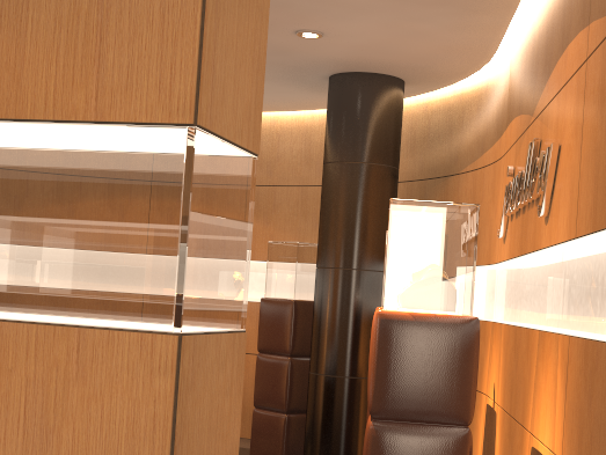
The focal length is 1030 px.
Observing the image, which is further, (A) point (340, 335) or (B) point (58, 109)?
(A) point (340, 335)

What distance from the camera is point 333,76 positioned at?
8.22m

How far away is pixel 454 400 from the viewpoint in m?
4.48

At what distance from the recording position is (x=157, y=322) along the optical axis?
199 centimetres

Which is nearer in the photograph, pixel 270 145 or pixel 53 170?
pixel 53 170

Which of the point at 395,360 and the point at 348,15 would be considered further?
the point at 348,15

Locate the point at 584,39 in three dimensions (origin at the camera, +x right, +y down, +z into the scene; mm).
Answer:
(1192, -793, 4361)

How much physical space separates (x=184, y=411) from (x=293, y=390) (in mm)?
6826

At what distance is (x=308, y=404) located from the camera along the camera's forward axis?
8.09m

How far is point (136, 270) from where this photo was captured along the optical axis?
2.01 meters

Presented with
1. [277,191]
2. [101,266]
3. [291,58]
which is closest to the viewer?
[101,266]

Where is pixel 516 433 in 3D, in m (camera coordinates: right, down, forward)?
(1.16, 1.12, 5.52)

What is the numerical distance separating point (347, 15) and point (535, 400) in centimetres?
281

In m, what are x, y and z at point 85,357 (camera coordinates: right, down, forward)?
(-0.43, 0.25, 2.02)

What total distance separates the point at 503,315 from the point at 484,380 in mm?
850

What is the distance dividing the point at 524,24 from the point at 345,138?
198 centimetres

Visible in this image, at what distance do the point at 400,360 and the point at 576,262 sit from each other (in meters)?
0.88

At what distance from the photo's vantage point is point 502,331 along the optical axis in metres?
6.46

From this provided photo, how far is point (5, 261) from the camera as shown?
2082mm

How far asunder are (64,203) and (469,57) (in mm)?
5649

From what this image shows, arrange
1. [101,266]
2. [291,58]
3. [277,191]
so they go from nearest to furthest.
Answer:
[101,266] < [291,58] < [277,191]

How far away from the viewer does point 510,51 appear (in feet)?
23.4

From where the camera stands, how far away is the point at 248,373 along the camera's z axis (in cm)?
1007
